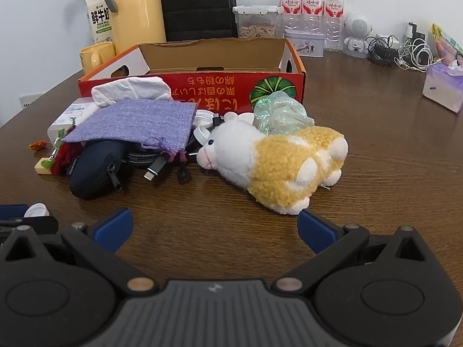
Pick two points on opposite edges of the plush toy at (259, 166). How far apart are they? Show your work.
Real size ≈ 13.3 cm
Opposite edges: (197, 161), (340, 173)
Size in pixels = sqrt((340 - 197)^2 + (173 - 161)^2) = 144 px
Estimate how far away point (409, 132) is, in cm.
29.4
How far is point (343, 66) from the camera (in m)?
0.536
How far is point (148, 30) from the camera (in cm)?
55.6
